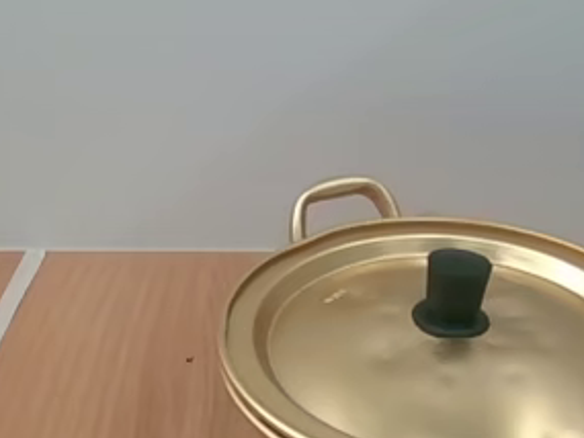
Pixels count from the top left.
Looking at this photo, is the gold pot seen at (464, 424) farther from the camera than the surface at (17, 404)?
No

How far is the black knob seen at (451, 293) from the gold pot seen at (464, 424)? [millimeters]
49 mm

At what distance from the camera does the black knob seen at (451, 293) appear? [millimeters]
270 mm

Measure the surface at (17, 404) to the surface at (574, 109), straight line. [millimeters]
338 mm

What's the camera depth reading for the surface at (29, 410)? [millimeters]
359 mm

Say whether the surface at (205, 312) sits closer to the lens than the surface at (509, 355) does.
No

